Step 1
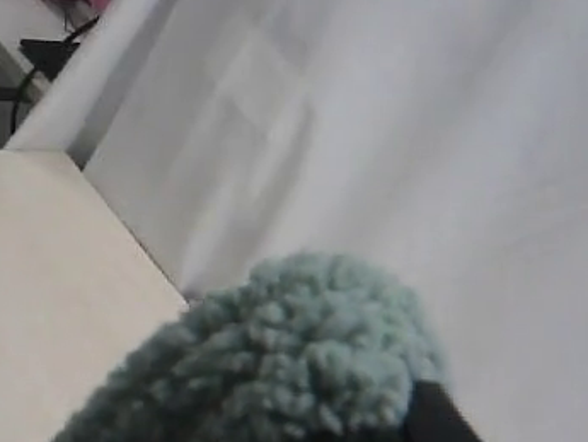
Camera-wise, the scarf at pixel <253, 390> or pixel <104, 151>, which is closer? the scarf at pixel <253, 390>
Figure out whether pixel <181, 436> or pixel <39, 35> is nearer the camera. pixel <181, 436>
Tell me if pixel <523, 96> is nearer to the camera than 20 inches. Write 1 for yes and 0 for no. 0
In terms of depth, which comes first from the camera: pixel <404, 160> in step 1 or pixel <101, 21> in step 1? pixel <404, 160> in step 1
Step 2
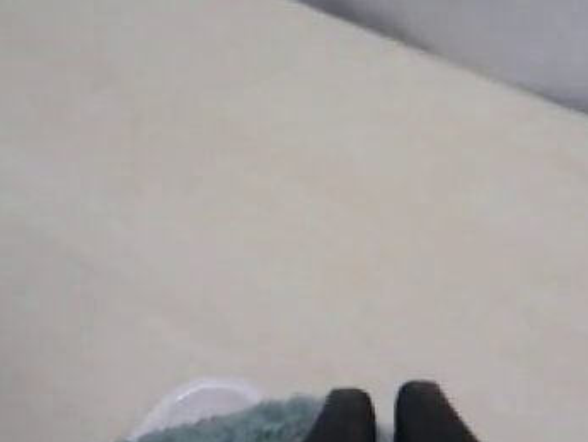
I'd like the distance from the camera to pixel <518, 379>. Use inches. 16 inches
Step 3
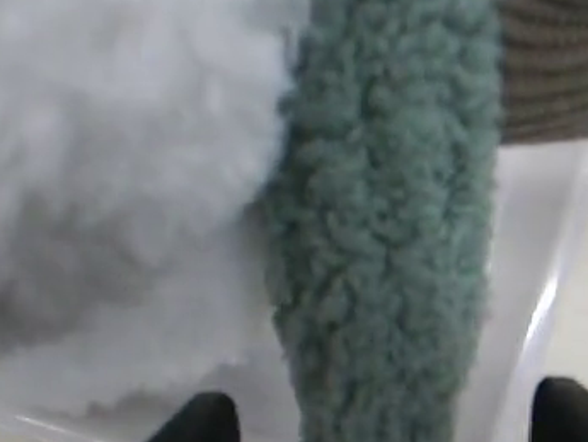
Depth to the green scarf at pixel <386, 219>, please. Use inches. 4 inches
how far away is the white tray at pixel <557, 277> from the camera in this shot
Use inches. 9 inches
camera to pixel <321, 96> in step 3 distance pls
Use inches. 4 inches
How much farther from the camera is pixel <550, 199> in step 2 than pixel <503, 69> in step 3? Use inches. 16 inches
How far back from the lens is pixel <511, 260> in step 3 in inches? 9 inches
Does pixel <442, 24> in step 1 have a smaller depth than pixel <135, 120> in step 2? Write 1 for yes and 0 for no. 0
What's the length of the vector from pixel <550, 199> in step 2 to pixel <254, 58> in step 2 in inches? 8 inches
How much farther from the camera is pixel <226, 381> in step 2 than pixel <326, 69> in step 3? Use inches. 13 inches
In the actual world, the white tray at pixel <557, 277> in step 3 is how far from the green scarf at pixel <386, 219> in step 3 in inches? 6 inches
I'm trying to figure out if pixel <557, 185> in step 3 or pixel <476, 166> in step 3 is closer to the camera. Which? pixel <476, 166> in step 3
